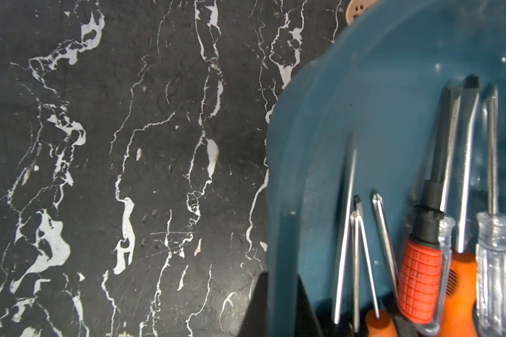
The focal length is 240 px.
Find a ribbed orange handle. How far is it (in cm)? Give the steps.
Pixel: (421, 268)
Edges: (412, 321), (425, 246)
Span in pixels = √((425 − 412)² + (321 − 246)²) = 76 px
Physical span ≈ 4.2 cm
Distance from the camera = focal length × physical span / span in pixels = 240 × 4.2 / 76 = 13.3 cm
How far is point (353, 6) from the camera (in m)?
0.178
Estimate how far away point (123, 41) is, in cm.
18.6
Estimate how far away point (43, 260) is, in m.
0.178
